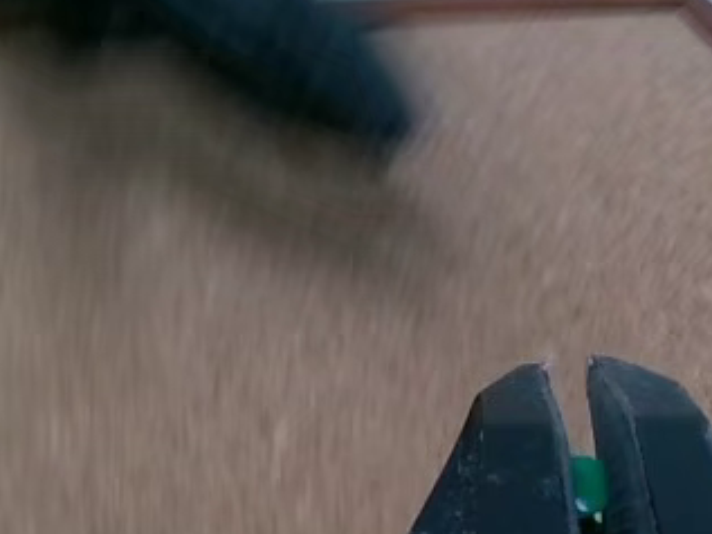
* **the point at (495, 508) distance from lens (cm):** 6.8
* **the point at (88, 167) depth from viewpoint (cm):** 22.4
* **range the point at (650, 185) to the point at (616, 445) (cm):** 17.8
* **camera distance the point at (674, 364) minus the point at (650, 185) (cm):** -4.9
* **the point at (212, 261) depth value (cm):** 20.4
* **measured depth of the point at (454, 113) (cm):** 25.8
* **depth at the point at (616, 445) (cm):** 7.7
